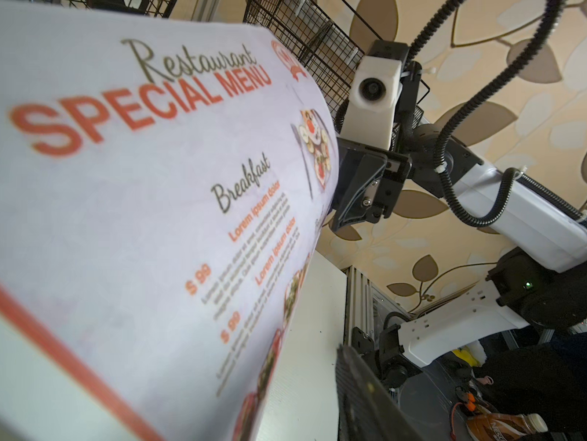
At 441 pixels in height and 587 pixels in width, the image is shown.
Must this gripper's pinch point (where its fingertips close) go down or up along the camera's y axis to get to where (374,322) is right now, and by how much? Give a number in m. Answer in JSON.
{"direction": "down", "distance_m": 0.229}

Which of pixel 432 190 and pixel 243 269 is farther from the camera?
pixel 432 190

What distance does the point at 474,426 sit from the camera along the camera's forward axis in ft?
2.335

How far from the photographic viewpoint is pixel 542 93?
1.747 ft

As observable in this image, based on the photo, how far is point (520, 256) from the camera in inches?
15.26

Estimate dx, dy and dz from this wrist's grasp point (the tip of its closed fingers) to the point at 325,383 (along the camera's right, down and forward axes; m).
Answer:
(0.074, 0.269, 0.428)

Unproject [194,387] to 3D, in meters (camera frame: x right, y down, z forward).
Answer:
(-0.025, 0.039, 0.059)

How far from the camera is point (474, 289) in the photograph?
1.465 feet

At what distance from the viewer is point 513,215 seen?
0.323 meters

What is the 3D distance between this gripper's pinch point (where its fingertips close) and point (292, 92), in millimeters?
114

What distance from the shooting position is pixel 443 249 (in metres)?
0.753

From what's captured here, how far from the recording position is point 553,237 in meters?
0.320

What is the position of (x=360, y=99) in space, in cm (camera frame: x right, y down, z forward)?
(5.9, -10.1, 22.5)

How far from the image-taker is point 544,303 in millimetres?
357

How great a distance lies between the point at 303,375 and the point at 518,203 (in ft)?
1.440

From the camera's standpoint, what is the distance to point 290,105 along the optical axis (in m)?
0.116

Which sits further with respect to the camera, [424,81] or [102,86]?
[424,81]

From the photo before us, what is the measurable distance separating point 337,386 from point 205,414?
0.050m

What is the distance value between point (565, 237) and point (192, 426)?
0.429 metres

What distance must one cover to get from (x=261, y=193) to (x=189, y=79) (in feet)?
0.122

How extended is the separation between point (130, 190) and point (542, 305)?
49.5 cm

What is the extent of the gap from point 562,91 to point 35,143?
0.779m

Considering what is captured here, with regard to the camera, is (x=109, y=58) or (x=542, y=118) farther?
(x=542, y=118)

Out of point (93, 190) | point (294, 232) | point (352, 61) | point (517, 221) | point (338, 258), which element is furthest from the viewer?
point (338, 258)

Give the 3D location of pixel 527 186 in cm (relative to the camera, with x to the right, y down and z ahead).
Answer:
(27.5, -3.8, 31.4)

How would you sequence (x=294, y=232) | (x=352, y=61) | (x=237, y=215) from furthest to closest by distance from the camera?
(x=352, y=61), (x=294, y=232), (x=237, y=215)

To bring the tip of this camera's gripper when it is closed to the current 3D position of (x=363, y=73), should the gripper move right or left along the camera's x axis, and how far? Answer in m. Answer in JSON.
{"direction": "right", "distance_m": 0.064}
